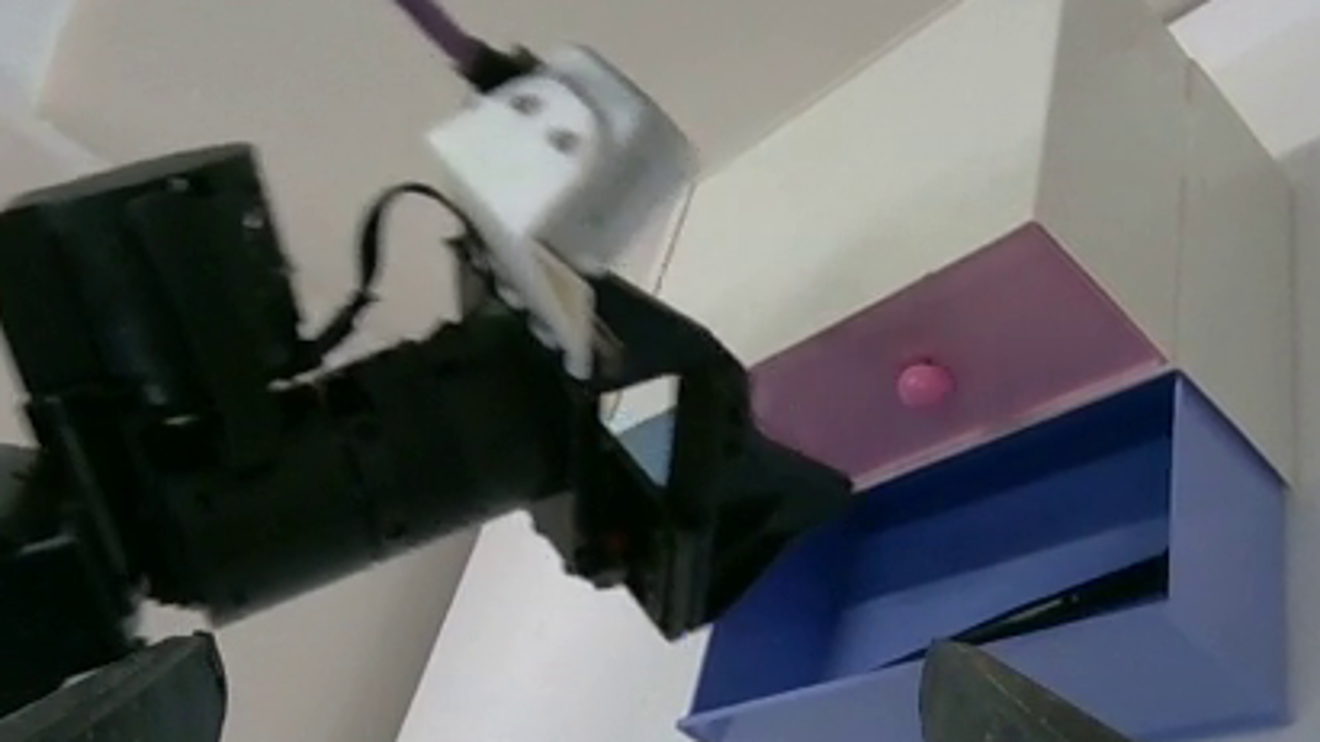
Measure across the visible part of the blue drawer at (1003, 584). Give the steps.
Actual size ≈ 23.0 cm
Opposite edges: (715, 632), (1282, 539)
Size in the image = √((1282 − 715)² + (632 − 539)²) = 575 px
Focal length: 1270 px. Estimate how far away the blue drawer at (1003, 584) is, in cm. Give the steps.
Depth = focal length × actual size / size in the image = 1270 × 23.0 / 575 = 50.8 cm
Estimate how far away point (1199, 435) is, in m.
0.42
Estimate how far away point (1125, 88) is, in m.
0.45
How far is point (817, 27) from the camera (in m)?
0.74
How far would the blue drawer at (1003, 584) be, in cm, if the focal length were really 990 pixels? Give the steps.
Depth = focal length × actual size / size in the image = 990 × 23.0 / 575 = 39.6 cm
